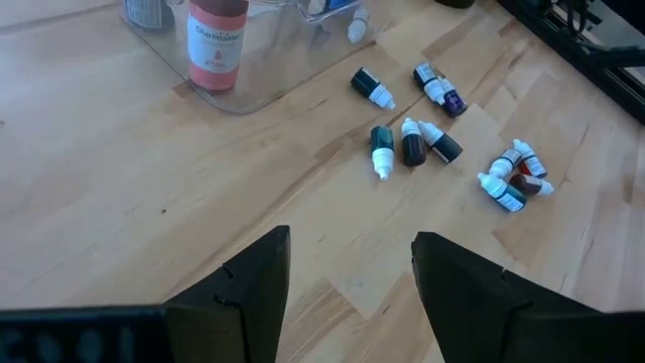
**how much do we shift the wrist sideways to center the fingers on the pink-labelled bottle
(A) 3.3 in left
(B) 3.3 in right**
A

**From the tips of the fingers, how far forward along the approach axis is the pink-labelled bottle?
(A) 1.1 in
(B) 2.5 in
(C) 5.4 in
(D) 0.5 in**
C

**by how far is the pink-labelled bottle above or below the gripper axis in the wrist cam image
(A) 2.7 in down
(B) 2.7 in up**
B

